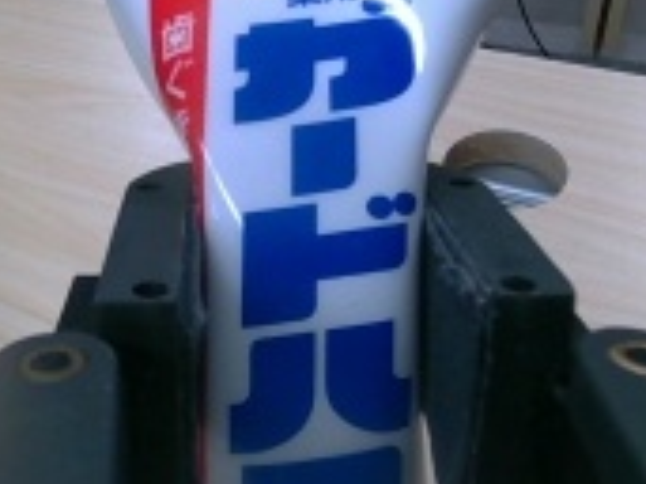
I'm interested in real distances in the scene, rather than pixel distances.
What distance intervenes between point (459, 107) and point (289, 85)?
0.999 ft

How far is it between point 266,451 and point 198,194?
0.03 m

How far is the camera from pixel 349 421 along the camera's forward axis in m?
0.09

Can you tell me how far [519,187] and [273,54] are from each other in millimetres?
286

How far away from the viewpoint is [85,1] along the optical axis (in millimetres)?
476

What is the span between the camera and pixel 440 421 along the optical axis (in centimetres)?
8.8

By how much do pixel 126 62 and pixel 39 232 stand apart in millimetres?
127

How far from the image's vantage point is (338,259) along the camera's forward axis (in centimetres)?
9.0

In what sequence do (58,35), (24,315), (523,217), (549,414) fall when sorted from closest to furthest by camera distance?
1. (549,414)
2. (24,315)
3. (523,217)
4. (58,35)

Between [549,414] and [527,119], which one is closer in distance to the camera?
[549,414]

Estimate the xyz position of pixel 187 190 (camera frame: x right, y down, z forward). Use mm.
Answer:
(-16, -6, 93)

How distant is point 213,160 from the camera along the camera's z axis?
8.8 cm

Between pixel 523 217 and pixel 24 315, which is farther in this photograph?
pixel 523 217

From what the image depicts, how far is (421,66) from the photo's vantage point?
0.09m

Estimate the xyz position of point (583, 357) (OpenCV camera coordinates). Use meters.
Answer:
(0.022, 0.010, 0.074)

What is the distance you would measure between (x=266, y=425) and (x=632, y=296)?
240 millimetres

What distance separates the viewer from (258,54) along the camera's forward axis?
0.286 ft

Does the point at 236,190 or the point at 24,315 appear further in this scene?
the point at 24,315

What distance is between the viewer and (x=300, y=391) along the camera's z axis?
0.295 ft

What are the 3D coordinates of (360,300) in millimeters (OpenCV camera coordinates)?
(4, 6, 90)

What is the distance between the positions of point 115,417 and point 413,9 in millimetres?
53

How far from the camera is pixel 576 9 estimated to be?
1438mm

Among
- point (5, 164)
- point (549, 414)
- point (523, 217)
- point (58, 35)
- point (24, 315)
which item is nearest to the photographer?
point (549, 414)
